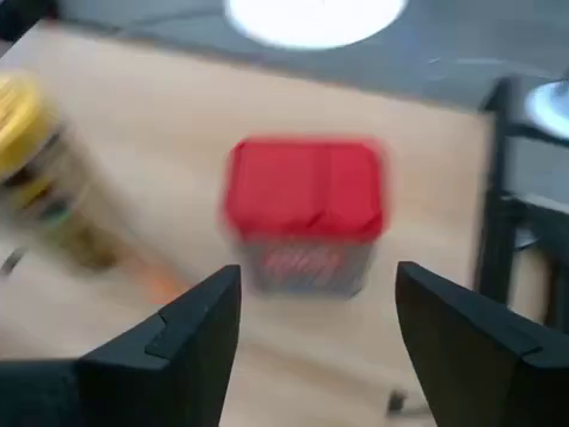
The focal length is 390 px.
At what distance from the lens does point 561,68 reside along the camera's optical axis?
5.569ft

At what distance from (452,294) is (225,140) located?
0.422 meters

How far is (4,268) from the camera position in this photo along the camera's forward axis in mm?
401

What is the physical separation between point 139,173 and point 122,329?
18.4cm

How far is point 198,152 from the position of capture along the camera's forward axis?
468mm

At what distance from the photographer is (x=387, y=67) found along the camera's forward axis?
175.9 centimetres

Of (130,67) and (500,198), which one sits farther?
(130,67)

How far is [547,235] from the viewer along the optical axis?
14.28 inches

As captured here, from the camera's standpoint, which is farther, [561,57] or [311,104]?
[561,57]

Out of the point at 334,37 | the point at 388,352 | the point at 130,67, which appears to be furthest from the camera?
the point at 334,37

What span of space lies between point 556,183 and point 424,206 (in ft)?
4.161

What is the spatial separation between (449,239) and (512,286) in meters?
0.071

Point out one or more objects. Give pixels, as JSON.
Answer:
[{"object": "red tin", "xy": [305, 214]}]

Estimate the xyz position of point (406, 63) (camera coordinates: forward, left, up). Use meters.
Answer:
(1.768, -0.559, 0.690)

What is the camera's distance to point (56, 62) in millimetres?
571

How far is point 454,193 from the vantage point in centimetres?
42.0

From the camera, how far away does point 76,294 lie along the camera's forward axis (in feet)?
1.255

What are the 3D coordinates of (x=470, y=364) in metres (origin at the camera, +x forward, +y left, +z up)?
(0.071, -0.034, -0.028)
